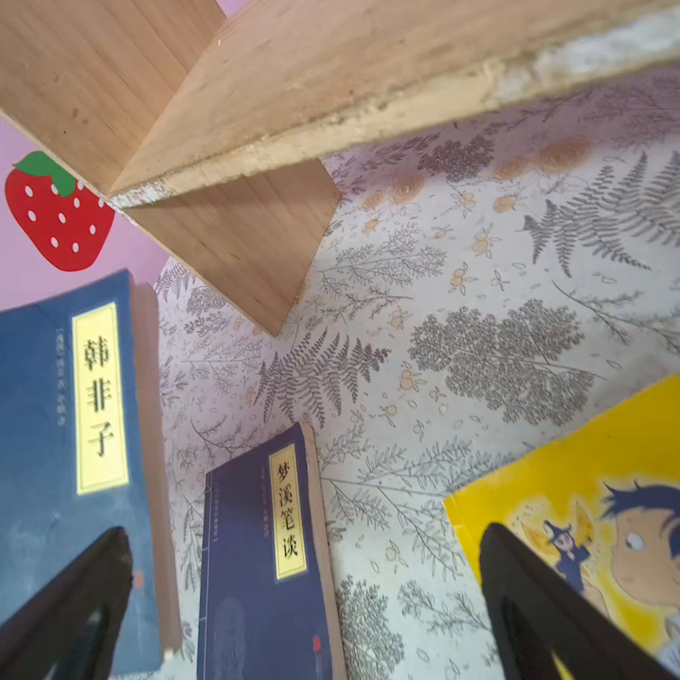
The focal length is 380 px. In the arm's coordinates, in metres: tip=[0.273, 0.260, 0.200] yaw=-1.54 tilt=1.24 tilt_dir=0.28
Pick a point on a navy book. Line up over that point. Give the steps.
Navy book: pixel (268, 615)
Going straight down, the gripper lands at: (500, 613)
Gap right in the picture: about -0.156 m
Gap up in the picture: about 0.007 m
Picture right, in the arm's axes = (cos(yaw), sin(yaw)) = (cos(-1.54), sin(-1.54)) = (0.031, -1.000)
Picture up, in the arm's axes = (-sin(yaw), cos(yaw)) = (1.000, 0.031)
Move = gap right * picture right + gap up * picture up = -0.156 * (0.031, -1.000) + 0.007 * (1.000, 0.031) = (0.002, 0.156) m
New position = tip + move = (0.273, 0.260) + (0.002, 0.156) = (0.275, 0.416) m
Length of the move = sqrt(0.002^2 + 0.156^2) = 0.156 m
Lined up before moving (within 0.02 m)? 0.156 >= 0.02, so no
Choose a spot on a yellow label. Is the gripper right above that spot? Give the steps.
Yellow label: pixel (94, 331)
Going straight down, the gripper lands at: (500, 613)
Gap right in the picture: about -0.131 m
Gap up in the picture: about 0.118 m
Picture right, in the arm's axes = (cos(yaw), sin(yaw)) = (cos(-1.54), sin(-1.54)) = (0.031, -1.000)
Picture up, in the arm's axes = (-sin(yaw), cos(yaw)) = (1.000, 0.031)
Move = gap right * picture right + gap up * picture up = -0.131 * (0.031, -1.000) + 0.118 * (1.000, 0.031) = (0.114, 0.135) m
New position = tip + move = (0.273, 0.260) + (0.114, 0.135) = (0.387, 0.395) m
Length of the move = sqrt(0.114^2 + 0.135^2) = 0.177 m
Lined up (within 0.02 m)? 0.177 >= 0.02, so no
